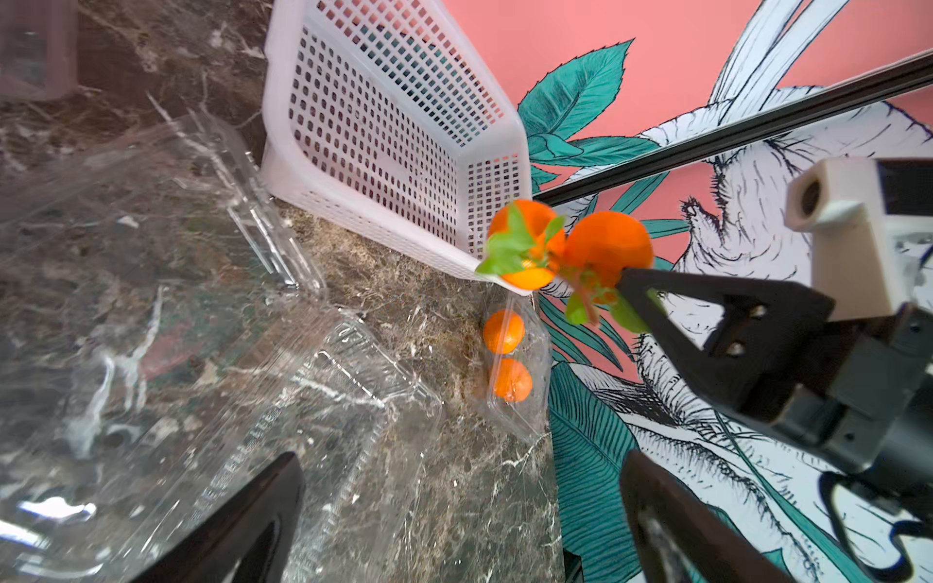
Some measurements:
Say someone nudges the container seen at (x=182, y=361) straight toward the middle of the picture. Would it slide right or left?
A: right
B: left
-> A
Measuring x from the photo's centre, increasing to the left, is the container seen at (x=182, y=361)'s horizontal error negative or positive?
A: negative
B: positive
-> B
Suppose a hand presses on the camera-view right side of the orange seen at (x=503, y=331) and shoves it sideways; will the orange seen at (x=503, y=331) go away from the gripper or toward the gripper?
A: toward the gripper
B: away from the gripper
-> A
